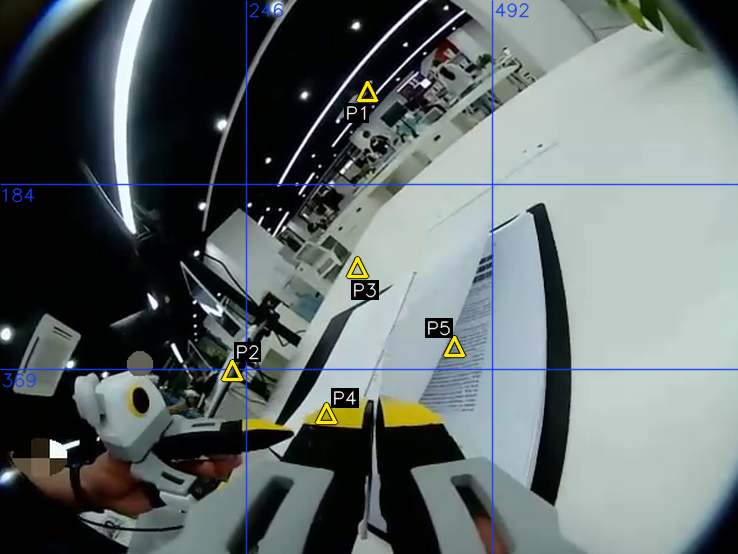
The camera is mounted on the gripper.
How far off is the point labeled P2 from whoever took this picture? Close to 21.0 in.
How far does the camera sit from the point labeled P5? Its depth is about 8.1 in.
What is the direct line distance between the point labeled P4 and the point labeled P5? Close to 5.8 in.
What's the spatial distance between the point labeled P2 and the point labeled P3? 17.2 in or so.
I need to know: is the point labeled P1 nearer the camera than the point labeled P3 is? no
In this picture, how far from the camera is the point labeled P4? I'd estimate 3.5 in.
